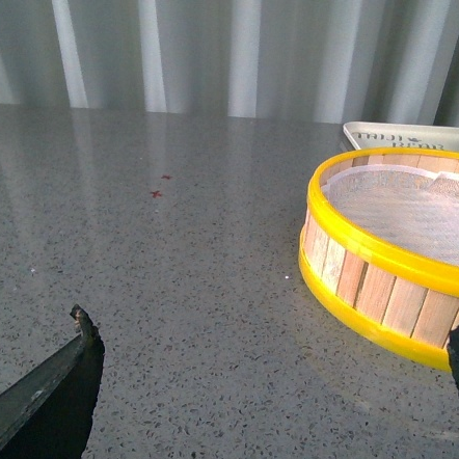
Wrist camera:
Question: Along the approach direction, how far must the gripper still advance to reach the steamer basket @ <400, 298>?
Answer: 4.6 in

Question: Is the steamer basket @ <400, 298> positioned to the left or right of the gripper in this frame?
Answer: Right

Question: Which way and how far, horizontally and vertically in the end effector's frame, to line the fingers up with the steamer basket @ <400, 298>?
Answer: 3.4 in to the right / 2.8 in down

